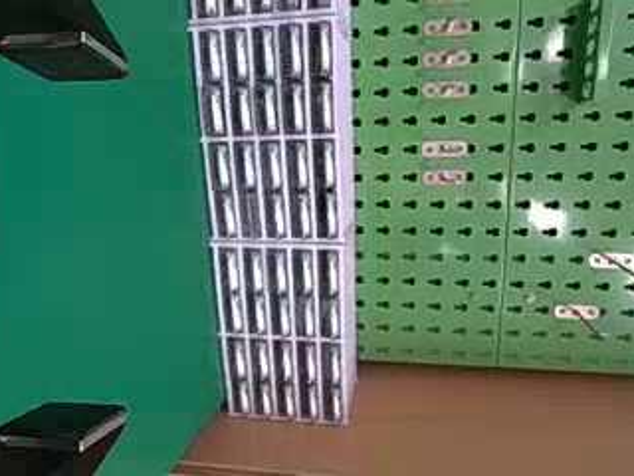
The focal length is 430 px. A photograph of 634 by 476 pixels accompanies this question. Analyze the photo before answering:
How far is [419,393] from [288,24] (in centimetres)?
68.2

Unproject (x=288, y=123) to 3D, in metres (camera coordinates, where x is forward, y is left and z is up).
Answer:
(0.645, 0.042, 0.171)

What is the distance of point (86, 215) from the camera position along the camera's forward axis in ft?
1.482

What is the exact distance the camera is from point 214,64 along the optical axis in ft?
2.117

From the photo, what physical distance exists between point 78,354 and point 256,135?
0.379 m

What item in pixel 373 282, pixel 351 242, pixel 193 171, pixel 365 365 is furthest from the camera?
pixel 365 365

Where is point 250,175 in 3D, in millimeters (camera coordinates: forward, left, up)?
(677, 103, 98)

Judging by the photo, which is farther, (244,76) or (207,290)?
(207,290)

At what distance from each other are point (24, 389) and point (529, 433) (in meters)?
0.719

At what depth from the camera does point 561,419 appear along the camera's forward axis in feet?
2.365

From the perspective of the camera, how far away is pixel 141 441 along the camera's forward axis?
54.6 cm

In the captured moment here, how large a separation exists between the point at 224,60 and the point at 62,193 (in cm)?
32.9

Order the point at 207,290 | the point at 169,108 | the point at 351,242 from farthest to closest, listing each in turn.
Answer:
the point at 351,242, the point at 207,290, the point at 169,108

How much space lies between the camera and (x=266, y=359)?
0.755 metres

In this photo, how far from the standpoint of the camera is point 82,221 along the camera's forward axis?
1.469 feet

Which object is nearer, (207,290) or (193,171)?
(193,171)

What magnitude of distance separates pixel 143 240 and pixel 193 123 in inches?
8.46

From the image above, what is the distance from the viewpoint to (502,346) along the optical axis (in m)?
0.809

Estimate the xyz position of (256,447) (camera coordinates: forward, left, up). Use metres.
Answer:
(0.715, 0.101, -0.350)

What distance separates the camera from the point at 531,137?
0.714 metres

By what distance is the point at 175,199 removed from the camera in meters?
0.619

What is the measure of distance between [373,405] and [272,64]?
24.21 inches

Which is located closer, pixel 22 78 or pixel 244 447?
pixel 22 78
